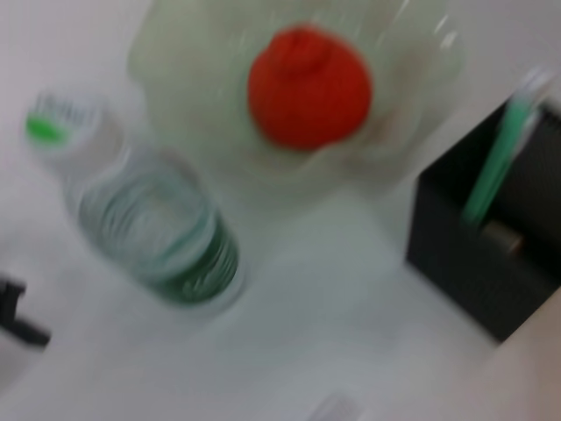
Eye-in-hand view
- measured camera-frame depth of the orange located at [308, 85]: 331 millimetres.
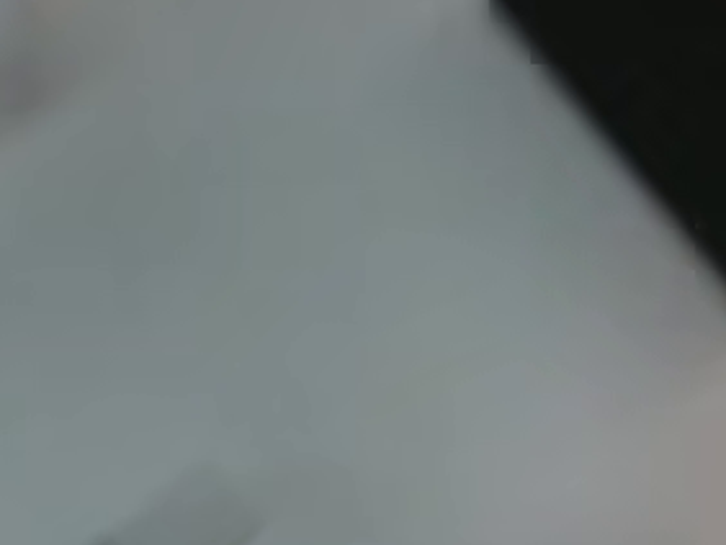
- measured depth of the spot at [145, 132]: 261 millimetres.
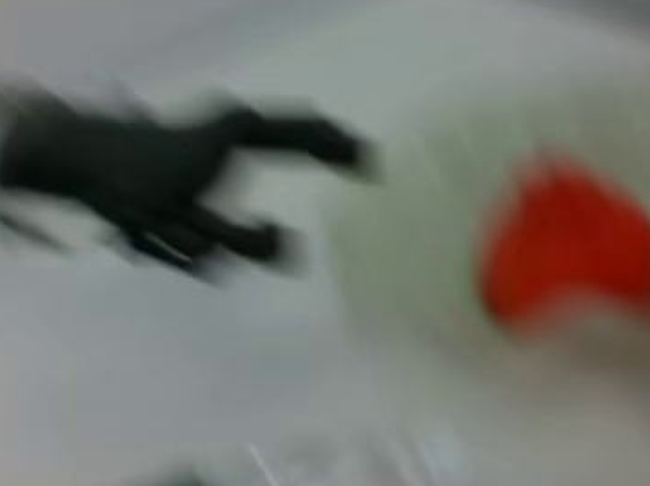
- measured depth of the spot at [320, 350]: 506 millimetres.
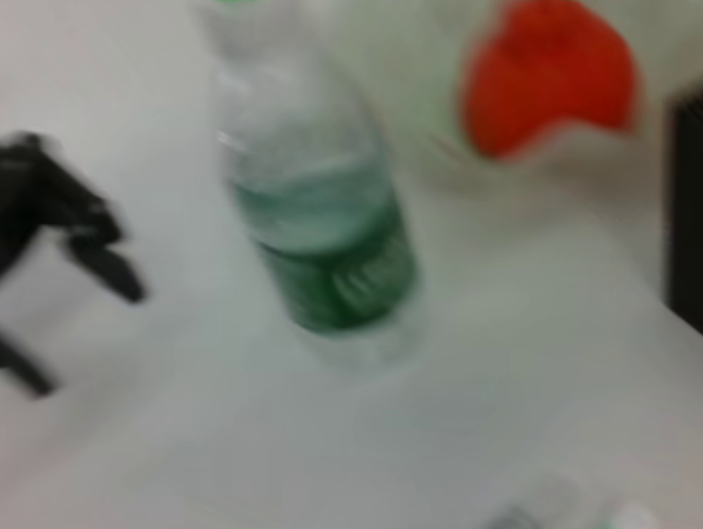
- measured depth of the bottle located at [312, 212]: 338 millimetres.
